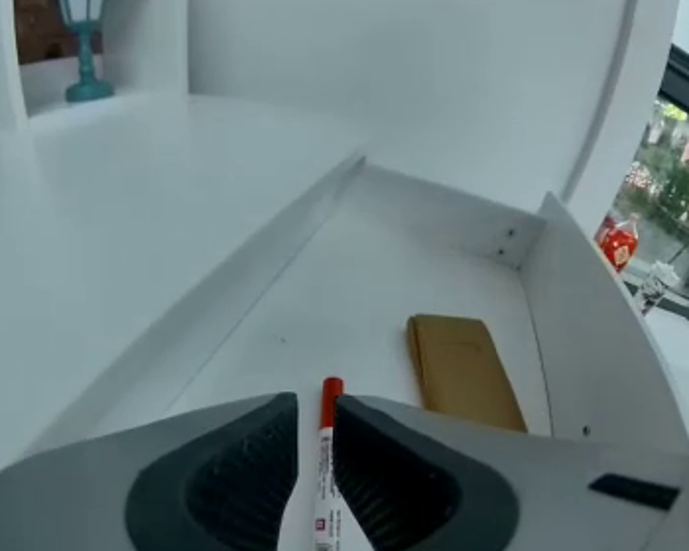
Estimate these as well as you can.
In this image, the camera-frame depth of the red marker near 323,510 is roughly 0.147 metres.
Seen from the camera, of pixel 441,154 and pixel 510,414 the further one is pixel 441,154.
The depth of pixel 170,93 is 0.396 metres.
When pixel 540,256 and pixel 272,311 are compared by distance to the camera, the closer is pixel 272,311.
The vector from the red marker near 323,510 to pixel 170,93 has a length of 0.581 metres.
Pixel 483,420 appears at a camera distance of 0.196 metres.
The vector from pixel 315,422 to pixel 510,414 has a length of 0.143 metres.
